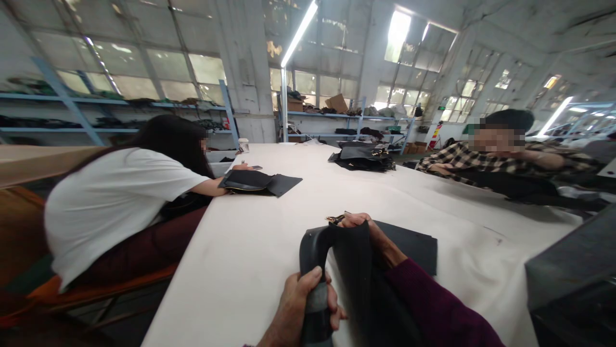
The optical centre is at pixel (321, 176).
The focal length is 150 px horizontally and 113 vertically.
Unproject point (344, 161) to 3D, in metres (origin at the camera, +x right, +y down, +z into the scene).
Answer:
(0.183, -0.163, 1.204)

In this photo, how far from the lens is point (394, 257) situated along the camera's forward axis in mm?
280

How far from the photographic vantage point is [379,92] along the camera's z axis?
420.0cm

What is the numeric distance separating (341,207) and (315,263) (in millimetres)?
333

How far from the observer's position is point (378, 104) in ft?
13.521

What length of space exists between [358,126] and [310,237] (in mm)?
4031

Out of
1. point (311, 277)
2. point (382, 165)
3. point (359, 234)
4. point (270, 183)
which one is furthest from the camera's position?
point (382, 165)

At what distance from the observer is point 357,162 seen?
1139 millimetres

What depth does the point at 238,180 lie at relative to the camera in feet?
2.260

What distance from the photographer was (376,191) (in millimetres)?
708

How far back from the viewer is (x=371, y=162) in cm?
112.3

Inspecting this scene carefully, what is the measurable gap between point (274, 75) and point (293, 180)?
3.837 meters

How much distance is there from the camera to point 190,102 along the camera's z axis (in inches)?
111.87

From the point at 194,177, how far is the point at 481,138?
1.458 meters

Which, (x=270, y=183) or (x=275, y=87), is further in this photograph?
(x=275, y=87)

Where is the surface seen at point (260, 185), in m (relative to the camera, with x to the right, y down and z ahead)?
(-0.283, 0.056, 0.698)

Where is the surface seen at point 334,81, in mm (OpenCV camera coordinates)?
(321, -3021, 3592)

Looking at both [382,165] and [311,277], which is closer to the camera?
[311,277]

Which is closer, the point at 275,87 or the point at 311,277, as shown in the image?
the point at 311,277

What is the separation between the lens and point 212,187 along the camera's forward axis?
0.604m

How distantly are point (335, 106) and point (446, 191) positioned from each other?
3.382 metres

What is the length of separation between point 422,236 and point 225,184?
0.740 meters

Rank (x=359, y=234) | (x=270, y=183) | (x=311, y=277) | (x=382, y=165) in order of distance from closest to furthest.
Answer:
(x=311, y=277) → (x=359, y=234) → (x=270, y=183) → (x=382, y=165)
